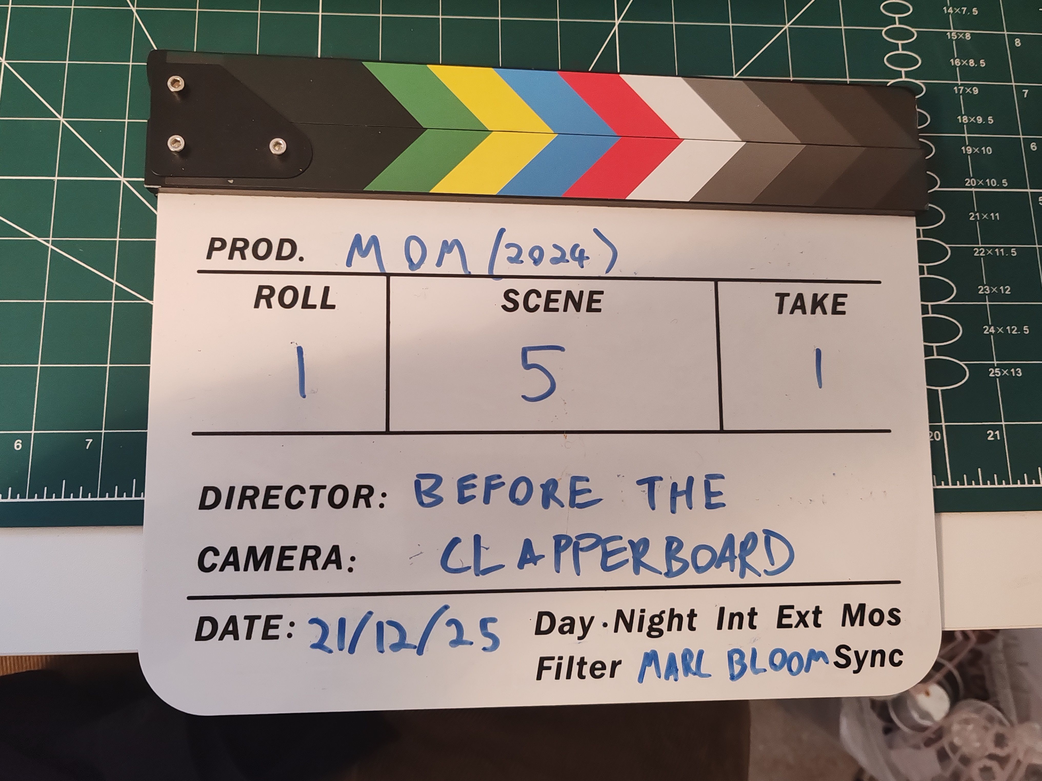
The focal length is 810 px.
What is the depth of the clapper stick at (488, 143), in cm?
32.4
